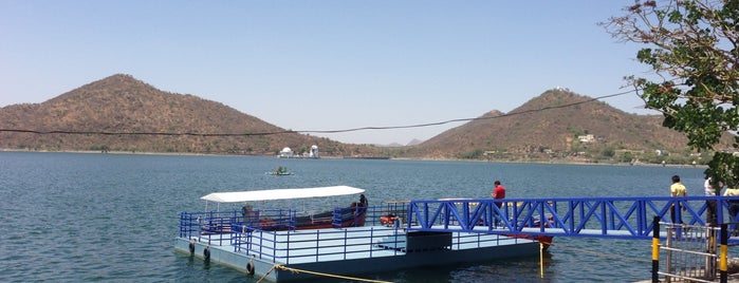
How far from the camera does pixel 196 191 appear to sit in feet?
238

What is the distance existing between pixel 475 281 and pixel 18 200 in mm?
45882

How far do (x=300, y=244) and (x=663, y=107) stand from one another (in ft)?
44.3

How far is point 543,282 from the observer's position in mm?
24016

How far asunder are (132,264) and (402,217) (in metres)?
12.8

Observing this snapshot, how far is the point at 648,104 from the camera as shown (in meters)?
17.5

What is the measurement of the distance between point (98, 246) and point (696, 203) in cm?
5537

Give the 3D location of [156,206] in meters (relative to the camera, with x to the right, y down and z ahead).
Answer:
(-16.97, 5.19, 51.69)

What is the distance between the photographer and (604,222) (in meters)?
18.8

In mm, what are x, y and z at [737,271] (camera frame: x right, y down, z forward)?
(10319, 3662, 18156)

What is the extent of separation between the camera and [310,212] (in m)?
31.3

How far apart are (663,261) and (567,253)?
30.9ft

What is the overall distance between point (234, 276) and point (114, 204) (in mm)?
34604

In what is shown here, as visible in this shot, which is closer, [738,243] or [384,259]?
[738,243]

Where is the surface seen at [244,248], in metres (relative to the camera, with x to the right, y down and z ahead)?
(-4.56, 3.92, 23.64)

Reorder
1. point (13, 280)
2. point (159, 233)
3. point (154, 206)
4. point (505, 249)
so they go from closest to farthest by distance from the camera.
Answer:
point (13, 280) < point (505, 249) < point (159, 233) < point (154, 206)

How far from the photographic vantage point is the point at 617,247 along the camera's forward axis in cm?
3300

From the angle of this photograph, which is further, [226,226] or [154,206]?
[154,206]

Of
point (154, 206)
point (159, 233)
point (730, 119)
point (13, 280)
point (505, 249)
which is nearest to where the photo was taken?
point (730, 119)

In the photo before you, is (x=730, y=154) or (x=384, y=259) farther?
(x=384, y=259)

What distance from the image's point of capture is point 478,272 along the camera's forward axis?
81.2 ft

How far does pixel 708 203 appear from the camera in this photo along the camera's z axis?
16.7 metres

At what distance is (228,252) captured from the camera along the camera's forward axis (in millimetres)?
23797
